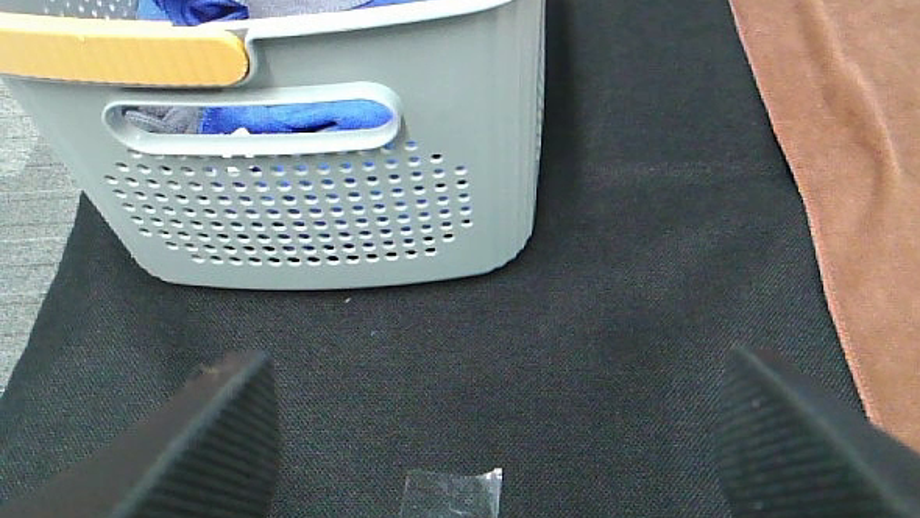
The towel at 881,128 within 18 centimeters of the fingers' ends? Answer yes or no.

no

